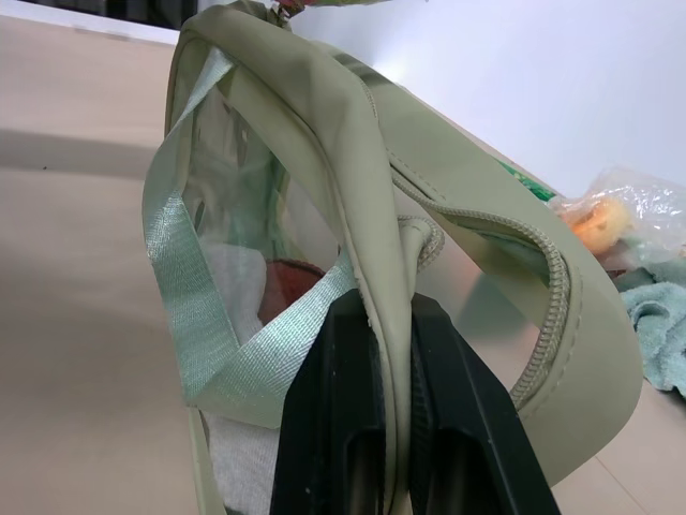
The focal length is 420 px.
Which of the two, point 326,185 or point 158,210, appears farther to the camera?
point 158,210

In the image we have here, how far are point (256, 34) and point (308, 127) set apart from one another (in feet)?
0.153

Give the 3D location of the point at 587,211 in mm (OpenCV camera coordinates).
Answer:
(250, -45, 414)

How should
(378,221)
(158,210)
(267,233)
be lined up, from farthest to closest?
(267,233) → (158,210) → (378,221)

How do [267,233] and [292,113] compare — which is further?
[267,233]

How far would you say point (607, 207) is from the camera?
1.329 feet

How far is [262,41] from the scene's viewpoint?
13.8 centimetres

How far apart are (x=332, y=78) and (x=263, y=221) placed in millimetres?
120

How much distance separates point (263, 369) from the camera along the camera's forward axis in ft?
0.355

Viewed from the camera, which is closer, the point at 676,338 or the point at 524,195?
the point at 524,195

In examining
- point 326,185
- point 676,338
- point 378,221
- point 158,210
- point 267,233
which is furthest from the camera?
point 676,338

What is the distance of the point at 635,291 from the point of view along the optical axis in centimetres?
35.8

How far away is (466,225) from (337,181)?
3.8cm

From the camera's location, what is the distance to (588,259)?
9.7 centimetres

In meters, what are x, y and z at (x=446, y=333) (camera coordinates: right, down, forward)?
(0.018, 0.013, 0.070)

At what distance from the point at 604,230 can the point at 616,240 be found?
0.015m

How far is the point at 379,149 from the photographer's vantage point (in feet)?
0.334

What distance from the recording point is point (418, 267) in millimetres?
93

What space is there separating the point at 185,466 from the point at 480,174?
162 mm

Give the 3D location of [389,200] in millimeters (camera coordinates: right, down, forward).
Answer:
(11, -12, 91)

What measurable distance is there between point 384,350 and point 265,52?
0.110 metres

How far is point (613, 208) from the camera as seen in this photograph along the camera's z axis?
0.401 meters

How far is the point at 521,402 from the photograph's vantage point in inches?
3.13
